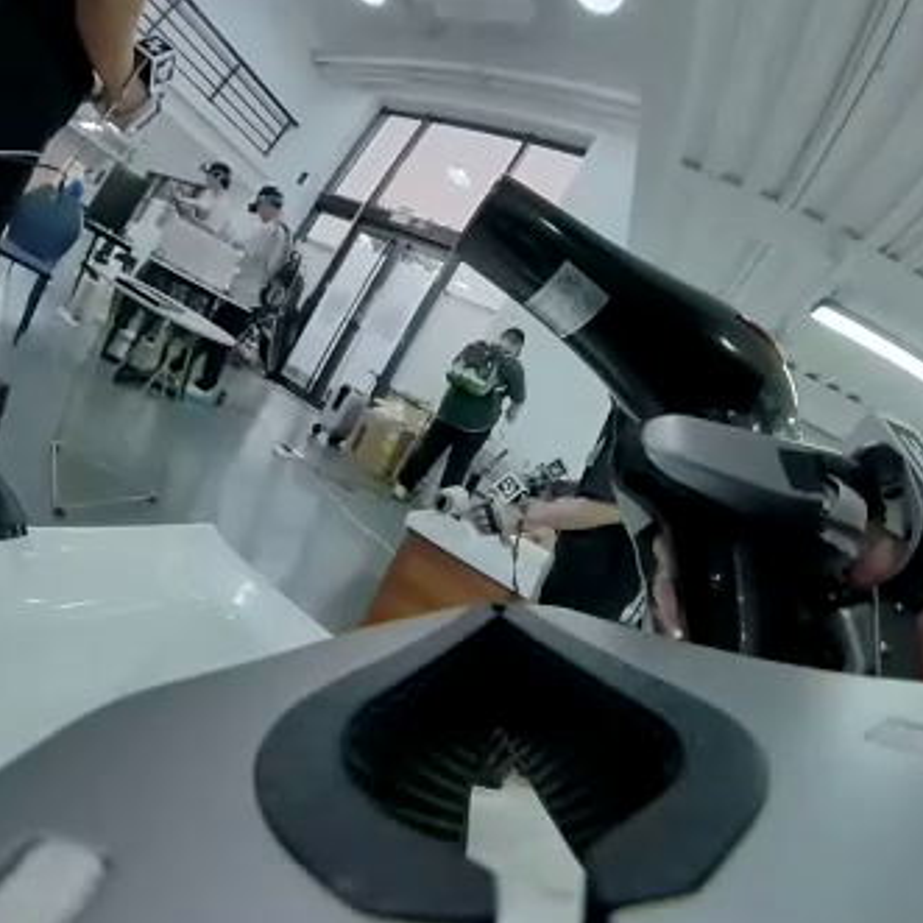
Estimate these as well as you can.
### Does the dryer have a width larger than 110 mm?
no

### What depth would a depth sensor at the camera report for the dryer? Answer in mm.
roughly 193 mm

